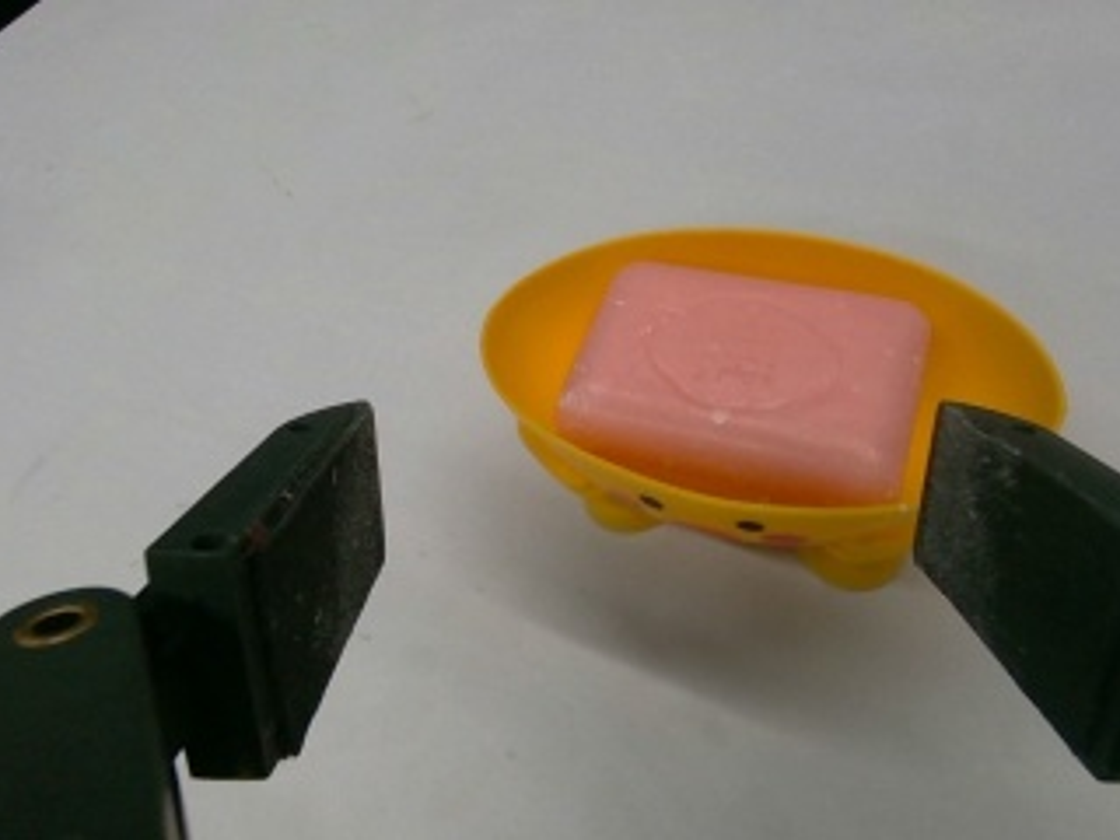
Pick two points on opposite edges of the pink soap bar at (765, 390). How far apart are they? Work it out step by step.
Real size ≈ 7.5 cm
Endpoints: (575, 361), (911, 413)
Apparent size = √((911 - 575)² + (413 - 361)²) = 340 px
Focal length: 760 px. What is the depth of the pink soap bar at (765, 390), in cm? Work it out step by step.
Distance = focal length · real size / apparent size = 760 · 7.5 / 340 = 16.8 cm
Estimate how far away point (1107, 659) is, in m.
0.071
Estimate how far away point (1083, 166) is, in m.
0.256
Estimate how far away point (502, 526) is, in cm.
22.0
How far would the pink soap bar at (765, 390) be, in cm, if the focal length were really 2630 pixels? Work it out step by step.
Distance = focal length · real size / apparent size = 2630 · 7.5 / 340 = 58.0 cm
